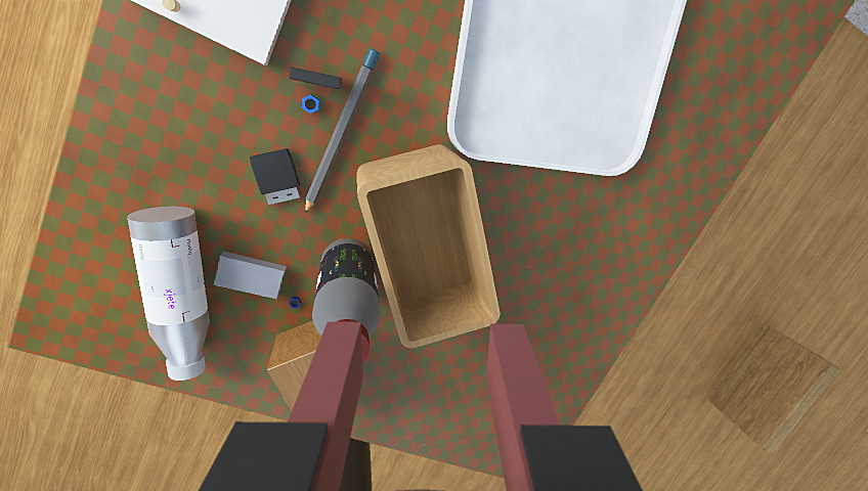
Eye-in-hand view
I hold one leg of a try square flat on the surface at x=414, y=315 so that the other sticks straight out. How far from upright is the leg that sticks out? 90°
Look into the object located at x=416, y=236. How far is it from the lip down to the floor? 7.4 cm
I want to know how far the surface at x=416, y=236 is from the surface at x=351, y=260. 7.7 cm
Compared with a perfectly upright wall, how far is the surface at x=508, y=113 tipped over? 90°
